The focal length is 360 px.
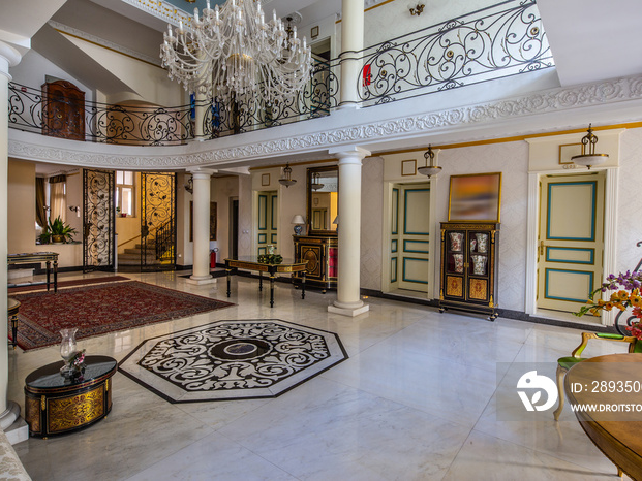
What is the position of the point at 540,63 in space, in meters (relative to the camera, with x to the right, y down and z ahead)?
(2.54, -2.05, 4.04)

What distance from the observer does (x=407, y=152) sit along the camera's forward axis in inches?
283

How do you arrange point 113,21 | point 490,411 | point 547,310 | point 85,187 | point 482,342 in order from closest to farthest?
point 490,411
point 482,342
point 547,310
point 113,21
point 85,187

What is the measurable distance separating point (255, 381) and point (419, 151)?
5.35 m

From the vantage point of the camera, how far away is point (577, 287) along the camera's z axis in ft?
19.1

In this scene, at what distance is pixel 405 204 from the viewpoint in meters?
7.84

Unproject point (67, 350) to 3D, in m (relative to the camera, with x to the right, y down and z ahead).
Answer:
(-1.94, 0.85, 2.80)

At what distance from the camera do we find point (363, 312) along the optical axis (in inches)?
251

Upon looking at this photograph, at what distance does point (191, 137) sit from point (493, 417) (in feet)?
28.9

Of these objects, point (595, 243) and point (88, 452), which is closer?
point (88, 452)

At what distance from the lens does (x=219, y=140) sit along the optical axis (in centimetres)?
795

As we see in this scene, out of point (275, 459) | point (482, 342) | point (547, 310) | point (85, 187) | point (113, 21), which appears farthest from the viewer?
point (85, 187)

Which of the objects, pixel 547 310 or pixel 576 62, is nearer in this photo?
pixel 576 62

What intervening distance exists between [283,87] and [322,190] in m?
4.17

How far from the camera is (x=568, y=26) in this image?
2689 mm

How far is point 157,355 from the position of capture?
4.33 metres

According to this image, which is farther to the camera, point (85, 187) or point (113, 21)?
point (85, 187)

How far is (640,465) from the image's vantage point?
3.55 ft

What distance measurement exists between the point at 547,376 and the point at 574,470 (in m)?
1.61

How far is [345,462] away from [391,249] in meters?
5.61

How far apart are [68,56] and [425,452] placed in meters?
12.1

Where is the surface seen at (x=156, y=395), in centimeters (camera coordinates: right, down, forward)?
(-152, 144, 336)

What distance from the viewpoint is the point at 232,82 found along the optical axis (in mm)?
4498
